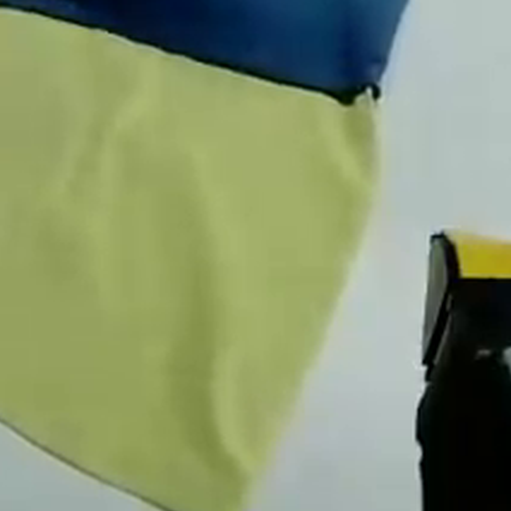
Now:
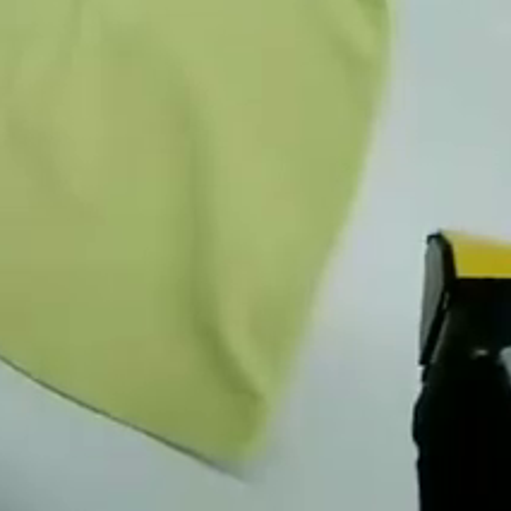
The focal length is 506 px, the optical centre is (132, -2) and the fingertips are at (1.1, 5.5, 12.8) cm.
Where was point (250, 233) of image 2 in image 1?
[244, 339]
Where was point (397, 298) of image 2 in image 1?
[371, 405]
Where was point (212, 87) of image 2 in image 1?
[217, 214]
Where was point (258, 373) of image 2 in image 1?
[246, 453]
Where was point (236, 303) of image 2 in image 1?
[227, 394]
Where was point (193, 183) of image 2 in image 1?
[195, 296]
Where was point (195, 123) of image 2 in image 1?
[200, 246]
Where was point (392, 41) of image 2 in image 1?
[381, 177]
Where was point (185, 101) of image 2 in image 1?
[191, 231]
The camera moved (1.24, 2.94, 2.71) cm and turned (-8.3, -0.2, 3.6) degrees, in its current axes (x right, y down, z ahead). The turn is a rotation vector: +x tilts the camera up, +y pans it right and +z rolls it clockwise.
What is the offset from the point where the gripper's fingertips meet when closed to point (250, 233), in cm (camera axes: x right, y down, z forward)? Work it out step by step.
Same point in image 1: (244, 339)
Lens distortion: too large to triangulate
Depth by eye: about 16.0 cm
Right of the camera: about 4.1 cm
Down from the camera: about 8.2 cm
Offset = (right, down, depth) - fingertips = (4.1, 8.2, 16.0) - (1.1, 5.5, 12.8) = (3.0, 2.7, 3.2) cm
If I closed now, would that point be between the fingertips? no
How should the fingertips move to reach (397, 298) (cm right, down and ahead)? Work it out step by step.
Same point in image 1: (371, 405)
Lens distortion: too large to triangulate
Depth by eye: about 13.5 cm
Right of the camera: about 9.2 cm
Down from the camera: about 10.4 cm
Offset = (right, down, depth) - fingertips = (9.2, 10.4, 13.5) - (1.1, 5.5, 12.8) = (8.1, 4.9, 0.7) cm
If I closed now, would that point be between the fingertips? no
